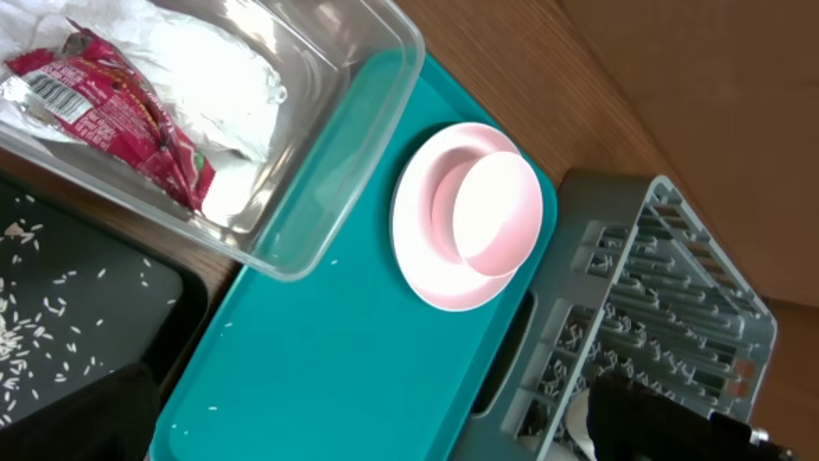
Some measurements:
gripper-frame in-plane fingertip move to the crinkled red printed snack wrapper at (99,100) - Left 15.4 cm, up 2.6 cm.
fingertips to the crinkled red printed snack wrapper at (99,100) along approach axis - 18.5 cm.
